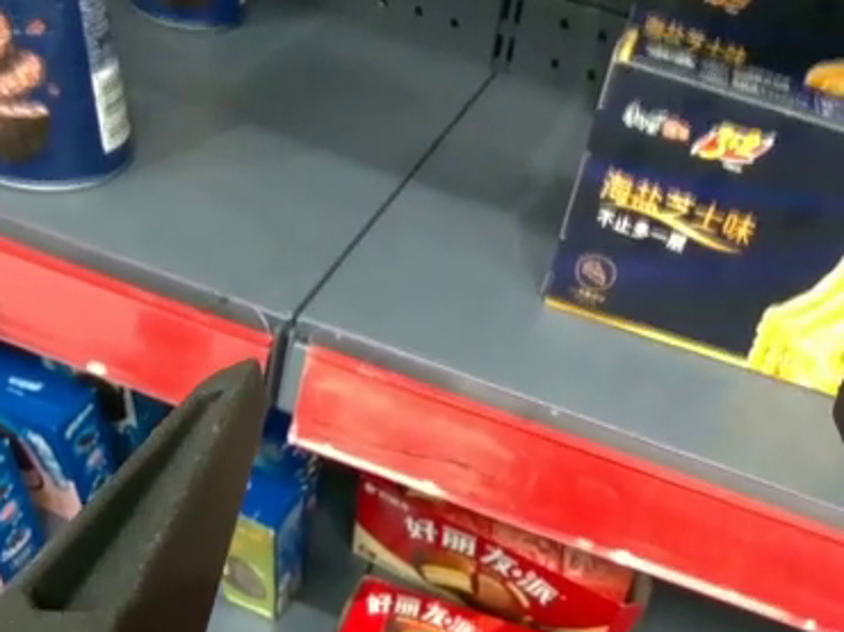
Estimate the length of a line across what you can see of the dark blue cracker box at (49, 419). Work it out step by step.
Actual span ≈ 7.3 cm
Endpoints: (14, 448), (89, 388)
Span in pixels = √((89 − 14)² + (448 − 388)²) = 96 px
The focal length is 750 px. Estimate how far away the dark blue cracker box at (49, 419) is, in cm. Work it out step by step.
Depth = focal length × actual span / span in pixels = 750 × 7.3 / 96 = 57.0 cm
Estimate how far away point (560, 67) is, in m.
0.502
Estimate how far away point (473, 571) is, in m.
0.643
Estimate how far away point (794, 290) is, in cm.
30.3
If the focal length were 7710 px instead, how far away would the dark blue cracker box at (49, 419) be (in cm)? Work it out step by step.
Depth = focal length × actual span / span in pixels = 7710 × 7.3 / 96 = 586.3 cm
